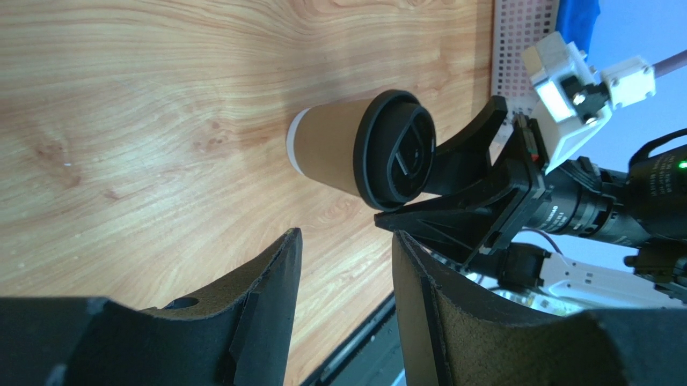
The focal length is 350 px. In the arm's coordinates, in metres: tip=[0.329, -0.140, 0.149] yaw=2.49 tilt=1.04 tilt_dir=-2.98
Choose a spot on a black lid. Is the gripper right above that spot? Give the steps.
Black lid: at (397, 135)
Spot straight below the gripper: (193, 195)
Error right in the picture ≈ 0.090 m
Error up in the picture ≈ 0.041 m
Picture right, in the arm's axes = (cos(yaw), sin(yaw)) = (cos(2.49), sin(2.49)) = (-0.795, 0.606)
Picture up, in the arm's axes = (-sin(yaw), cos(yaw)) = (-0.606, -0.795)
Move = error right × picture right + error up × picture up = 0.090 × (-0.795, 0.606) + 0.041 × (-0.606, -0.795) = (-0.096, 0.022) m
New position = tip + move = (0.329, -0.140) + (-0.096, 0.022) = (0.233, -0.118) m
Length of the move = √((-0.096)² + 0.022²) = 0.098 m
Lined up (within 0.02 m)? 0.098 ≥ 0.02, so no
